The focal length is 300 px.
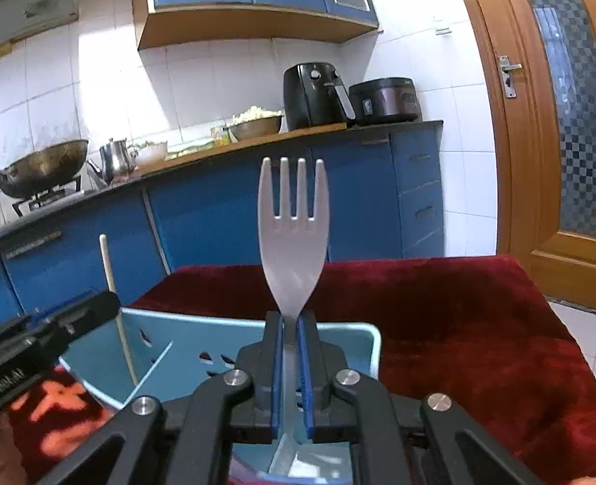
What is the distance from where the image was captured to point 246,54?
3.750 ft

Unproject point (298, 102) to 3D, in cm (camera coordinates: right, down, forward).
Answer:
(0.7, -53.6, 105.7)

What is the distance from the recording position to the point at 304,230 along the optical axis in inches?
4.95

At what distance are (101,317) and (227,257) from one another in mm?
590

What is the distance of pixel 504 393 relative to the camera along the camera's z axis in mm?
158

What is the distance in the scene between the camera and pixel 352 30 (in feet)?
3.98

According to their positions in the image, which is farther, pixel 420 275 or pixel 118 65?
pixel 118 65

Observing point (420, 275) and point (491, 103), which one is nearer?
point (420, 275)

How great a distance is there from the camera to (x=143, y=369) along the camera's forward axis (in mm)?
202

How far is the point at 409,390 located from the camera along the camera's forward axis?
19.7 cm

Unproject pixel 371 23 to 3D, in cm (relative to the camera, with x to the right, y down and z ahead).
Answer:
(37.2, -107.4, 114.4)

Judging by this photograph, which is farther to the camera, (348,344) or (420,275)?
(420,275)

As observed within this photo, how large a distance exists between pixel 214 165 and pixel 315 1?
2.991 ft

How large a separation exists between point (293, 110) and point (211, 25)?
1.592 ft

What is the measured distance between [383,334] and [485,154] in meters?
1.19

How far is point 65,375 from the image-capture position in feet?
0.86

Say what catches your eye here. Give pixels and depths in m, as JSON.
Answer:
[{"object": "white plastic fork", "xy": [294, 237], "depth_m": 0.127}]

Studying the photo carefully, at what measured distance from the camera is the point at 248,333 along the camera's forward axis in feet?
0.48
